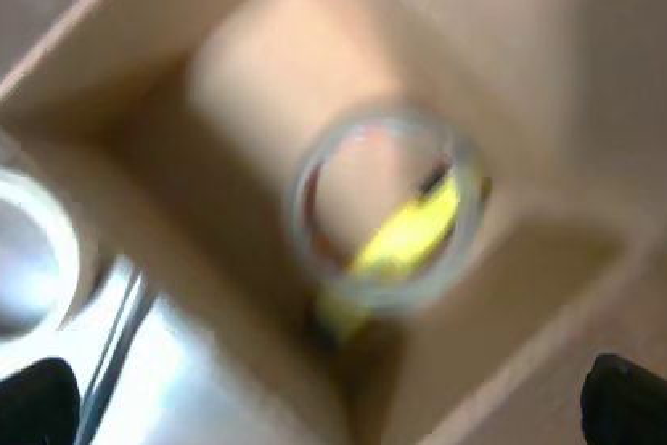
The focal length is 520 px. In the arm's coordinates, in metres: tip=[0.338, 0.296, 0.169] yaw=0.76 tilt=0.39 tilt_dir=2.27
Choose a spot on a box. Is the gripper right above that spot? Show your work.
Box: pixel (253, 24)
Spot straight below the gripper: (318, 265)
Offset right in the image ≈ -0.033 m
Offset up in the image ≈ 0.119 m
Image right, in the arm's axes = (cos(yaw), sin(yaw)) = (cos(0.76), sin(0.76)) = (0.725, 0.689)
Image up, in the arm's axes = (-sin(yaw), cos(yaw)) = (-0.689, 0.725)
Move = offset right · image right + offset up · image up = -0.033 · (0.725, 0.689) + 0.119 · (-0.689, 0.725) = (-0.106, 0.064) m
Target = tip + move = (0.338, 0.296) + (-0.106, 0.064) = (0.232, 0.360) m
Distance to move = √((-0.106)² + 0.064²) = 0.124 m
Lined up (within 0.02 m)? 0.124 ≥ 0.02, so no
